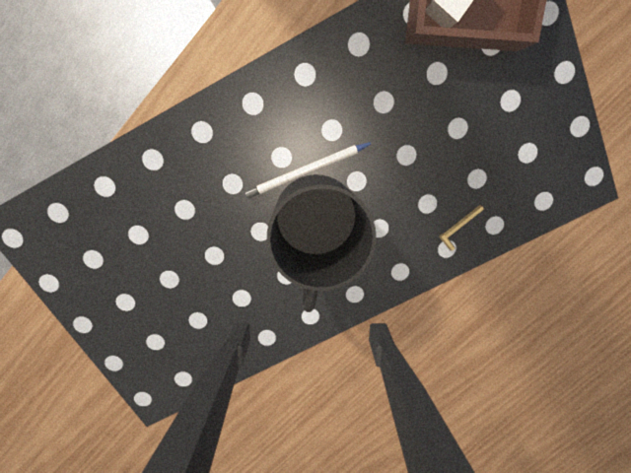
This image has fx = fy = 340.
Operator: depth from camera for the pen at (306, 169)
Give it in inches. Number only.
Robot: 13.0
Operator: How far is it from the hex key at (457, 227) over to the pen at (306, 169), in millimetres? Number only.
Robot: 170
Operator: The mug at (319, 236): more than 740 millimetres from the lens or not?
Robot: No
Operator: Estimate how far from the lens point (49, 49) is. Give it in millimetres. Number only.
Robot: 1068
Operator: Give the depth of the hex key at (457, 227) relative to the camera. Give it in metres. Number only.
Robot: 0.355
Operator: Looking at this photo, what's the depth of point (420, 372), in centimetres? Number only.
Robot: 40.7
